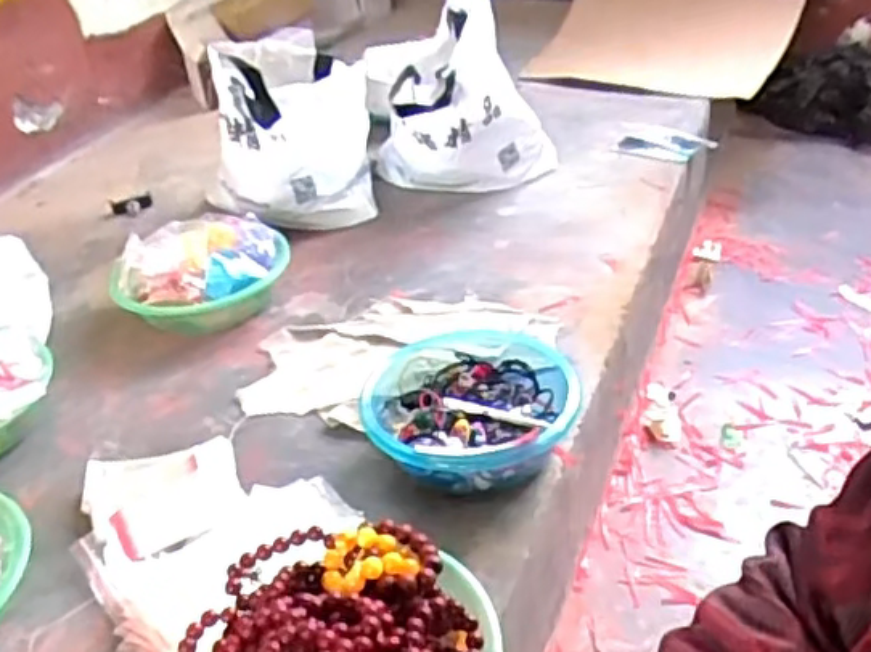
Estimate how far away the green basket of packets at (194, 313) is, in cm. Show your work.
Opposite edges: (109, 294), (290, 261)
Real size ≈ 25.0 cm
Apparent size = √((290 − 109)² + (294 − 261)²) = 184 px
Focal length ≈ 910 px
Distance from the camera = focal length × real size / apparent size = 910 × 25.0 / 184 = 123.6 cm
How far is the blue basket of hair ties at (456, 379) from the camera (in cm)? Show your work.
Opposite edges: (359, 410), (582, 410)
Real size ≈ 24.1 cm
Apparent size = 582 − 359 = 223 px
Distance from the camera = focal length × real size / apparent size = 910 × 24.1 / 223 = 98.3 cm
